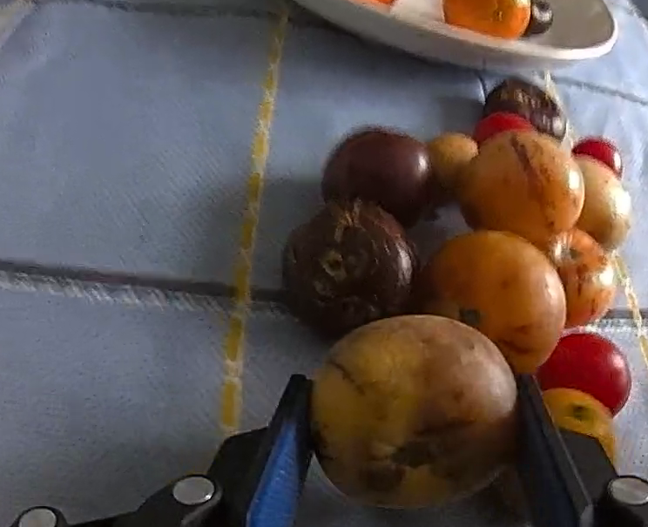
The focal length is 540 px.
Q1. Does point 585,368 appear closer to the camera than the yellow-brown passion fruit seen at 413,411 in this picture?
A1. No

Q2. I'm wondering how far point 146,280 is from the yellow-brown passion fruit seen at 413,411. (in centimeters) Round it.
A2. About 10 cm

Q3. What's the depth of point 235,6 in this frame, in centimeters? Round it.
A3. About 26 cm

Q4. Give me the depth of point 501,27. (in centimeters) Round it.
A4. About 24 cm

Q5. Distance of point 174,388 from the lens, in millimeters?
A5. About 147 mm

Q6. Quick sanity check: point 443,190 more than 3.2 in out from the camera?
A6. Yes

